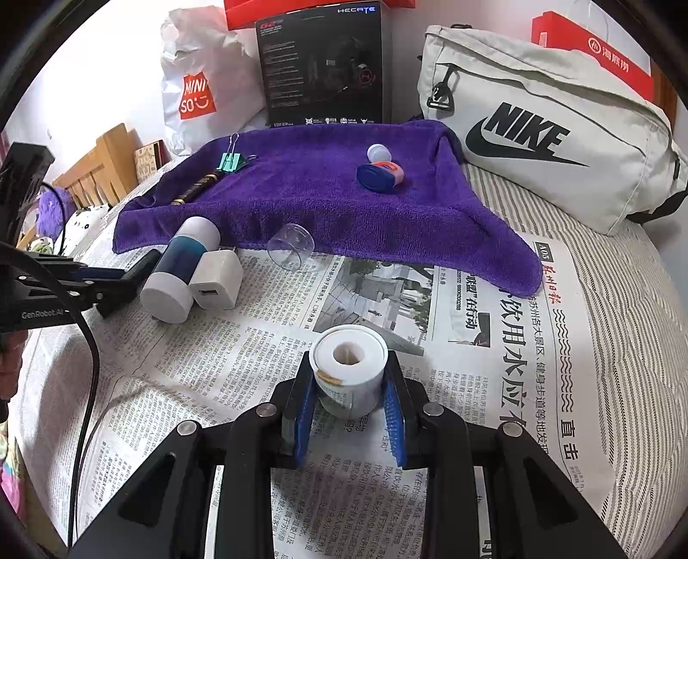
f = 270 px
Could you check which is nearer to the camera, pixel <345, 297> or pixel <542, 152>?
pixel <345, 297>
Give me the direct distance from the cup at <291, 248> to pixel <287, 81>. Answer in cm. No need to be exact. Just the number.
37
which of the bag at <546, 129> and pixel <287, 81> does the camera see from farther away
pixel <287, 81>
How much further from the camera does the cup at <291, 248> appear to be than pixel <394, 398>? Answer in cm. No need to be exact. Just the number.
8
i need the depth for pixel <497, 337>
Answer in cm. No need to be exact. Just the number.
13
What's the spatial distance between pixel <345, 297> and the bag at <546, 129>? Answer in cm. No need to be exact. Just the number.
27
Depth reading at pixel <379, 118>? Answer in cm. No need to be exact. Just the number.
36
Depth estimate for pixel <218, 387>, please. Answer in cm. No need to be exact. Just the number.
12
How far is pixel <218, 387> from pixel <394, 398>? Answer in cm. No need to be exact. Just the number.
9
